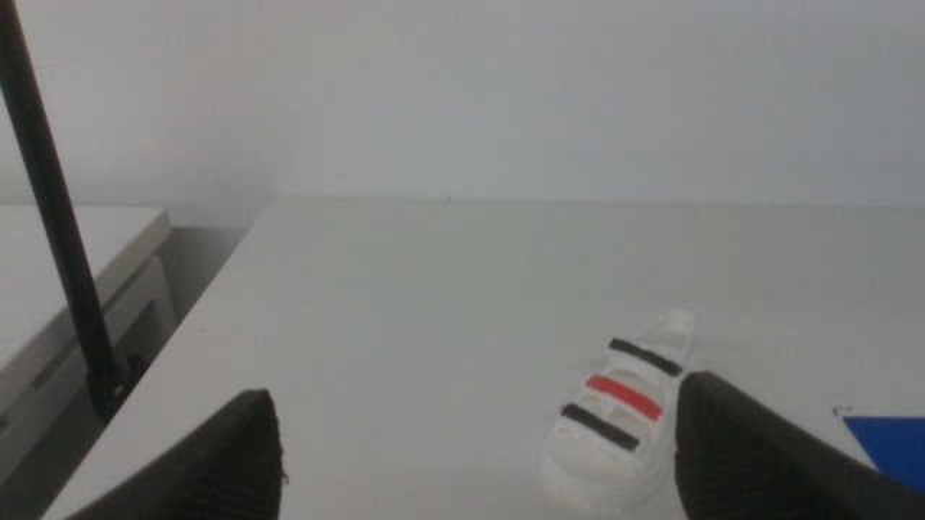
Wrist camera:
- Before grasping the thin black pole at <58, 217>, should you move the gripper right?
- no
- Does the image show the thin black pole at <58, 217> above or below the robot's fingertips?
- above
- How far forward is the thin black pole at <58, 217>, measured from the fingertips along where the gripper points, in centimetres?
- 31.9 centimetres
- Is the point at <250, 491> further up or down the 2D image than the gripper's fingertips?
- down
